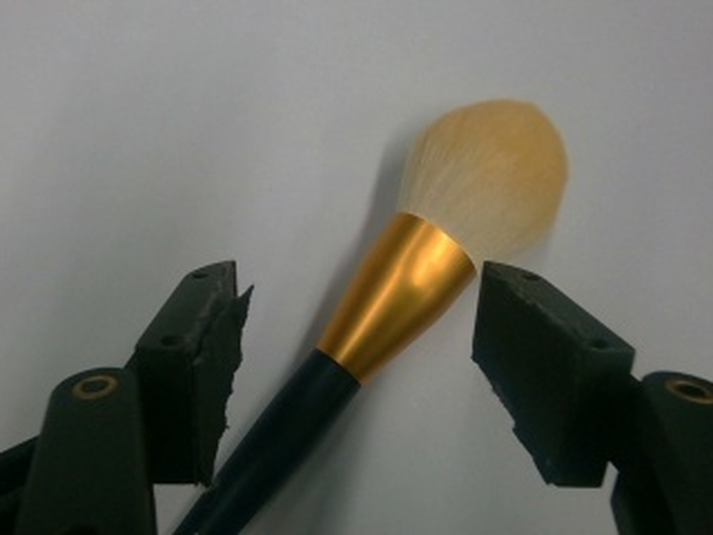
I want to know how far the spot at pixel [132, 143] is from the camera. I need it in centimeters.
Maybe 15.4 centimeters.

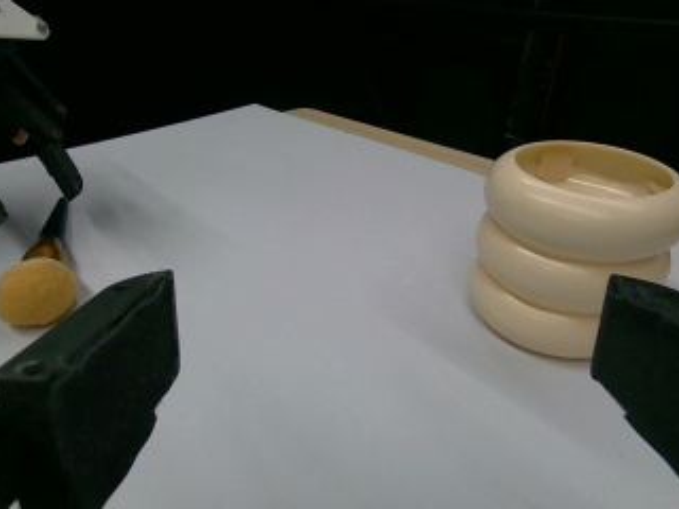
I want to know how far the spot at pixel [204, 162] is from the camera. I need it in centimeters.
Maybe 52.1 centimeters.

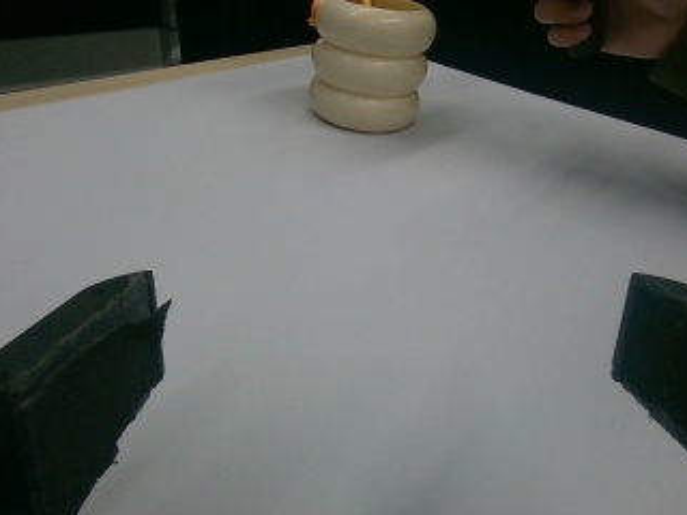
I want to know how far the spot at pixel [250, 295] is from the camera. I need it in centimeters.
Maybe 23.3 centimeters.

